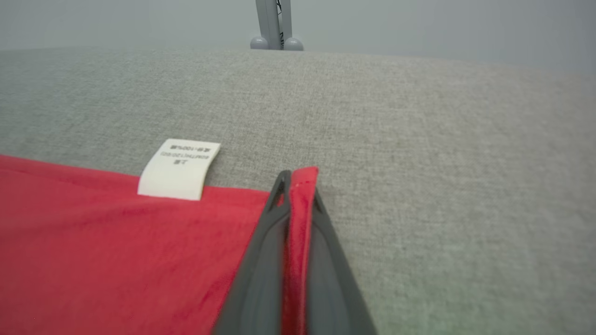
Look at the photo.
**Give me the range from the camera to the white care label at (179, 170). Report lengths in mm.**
93 mm

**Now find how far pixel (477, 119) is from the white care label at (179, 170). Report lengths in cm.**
14.7 cm

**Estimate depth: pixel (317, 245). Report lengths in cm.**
6.7 cm

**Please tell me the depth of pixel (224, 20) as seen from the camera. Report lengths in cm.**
44.2 cm

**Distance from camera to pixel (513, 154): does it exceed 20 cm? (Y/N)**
N

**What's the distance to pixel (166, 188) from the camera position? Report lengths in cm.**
8.9 cm

